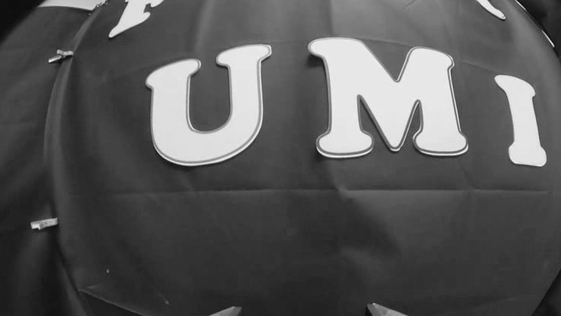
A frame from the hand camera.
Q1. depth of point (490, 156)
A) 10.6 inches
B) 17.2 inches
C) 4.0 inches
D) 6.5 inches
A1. B)

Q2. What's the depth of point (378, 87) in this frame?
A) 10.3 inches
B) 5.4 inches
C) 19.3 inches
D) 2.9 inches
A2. C)

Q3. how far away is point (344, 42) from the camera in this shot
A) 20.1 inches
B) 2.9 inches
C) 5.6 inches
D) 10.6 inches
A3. A)

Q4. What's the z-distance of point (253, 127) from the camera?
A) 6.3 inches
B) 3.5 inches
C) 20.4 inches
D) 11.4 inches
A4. C)

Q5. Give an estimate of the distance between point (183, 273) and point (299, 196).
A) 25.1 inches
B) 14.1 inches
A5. B)

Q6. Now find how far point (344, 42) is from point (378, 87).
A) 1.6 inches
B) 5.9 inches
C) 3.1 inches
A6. B)

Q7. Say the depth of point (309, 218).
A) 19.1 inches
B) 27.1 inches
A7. A)

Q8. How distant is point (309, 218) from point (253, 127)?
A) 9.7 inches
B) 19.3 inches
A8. A)

